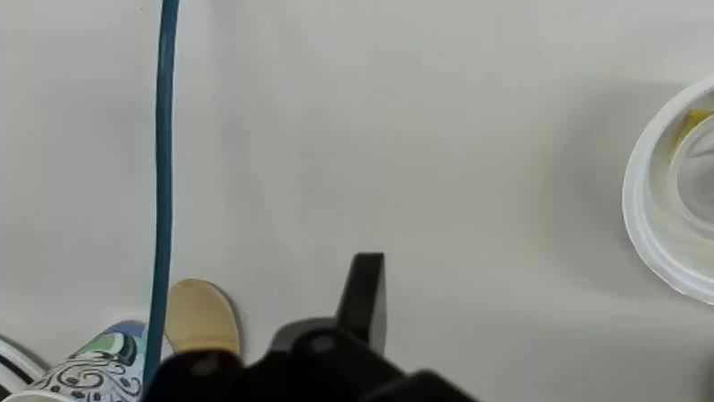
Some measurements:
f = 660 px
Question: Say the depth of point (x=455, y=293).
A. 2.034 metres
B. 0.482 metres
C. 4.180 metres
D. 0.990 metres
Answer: B

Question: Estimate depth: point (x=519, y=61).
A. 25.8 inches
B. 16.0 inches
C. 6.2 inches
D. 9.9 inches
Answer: B

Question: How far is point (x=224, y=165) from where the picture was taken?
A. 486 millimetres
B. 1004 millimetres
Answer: A

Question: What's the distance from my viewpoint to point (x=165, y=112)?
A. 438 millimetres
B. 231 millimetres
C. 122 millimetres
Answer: A

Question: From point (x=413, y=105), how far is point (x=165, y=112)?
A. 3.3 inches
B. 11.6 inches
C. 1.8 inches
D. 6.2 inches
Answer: D

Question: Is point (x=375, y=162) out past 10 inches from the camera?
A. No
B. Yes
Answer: B

